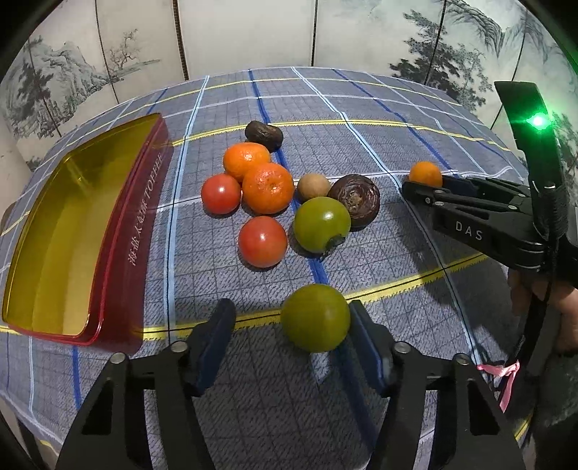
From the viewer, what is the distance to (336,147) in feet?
0.72

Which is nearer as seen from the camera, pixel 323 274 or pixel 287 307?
pixel 287 307

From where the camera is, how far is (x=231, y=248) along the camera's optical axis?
0.502 ft

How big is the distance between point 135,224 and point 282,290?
0.376 ft

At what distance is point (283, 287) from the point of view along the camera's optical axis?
0.453ft

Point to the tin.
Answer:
(72, 231)

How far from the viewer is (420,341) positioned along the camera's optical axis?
0.12m

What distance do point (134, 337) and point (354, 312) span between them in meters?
0.13

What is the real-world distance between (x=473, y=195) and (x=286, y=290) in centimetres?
18.4

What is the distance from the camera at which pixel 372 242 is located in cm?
15.8

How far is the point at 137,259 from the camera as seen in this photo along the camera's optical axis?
0.425ft

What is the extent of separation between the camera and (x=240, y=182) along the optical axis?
168 millimetres

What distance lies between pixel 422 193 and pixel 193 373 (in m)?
0.19

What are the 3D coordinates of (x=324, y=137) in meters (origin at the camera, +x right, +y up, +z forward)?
(0.041, 0.123, 0.231)

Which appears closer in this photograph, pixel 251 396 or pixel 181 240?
pixel 251 396

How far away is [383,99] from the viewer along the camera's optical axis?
1.072 feet

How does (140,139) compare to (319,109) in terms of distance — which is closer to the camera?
(140,139)

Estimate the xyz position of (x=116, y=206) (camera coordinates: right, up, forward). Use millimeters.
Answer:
(-110, 24, 109)
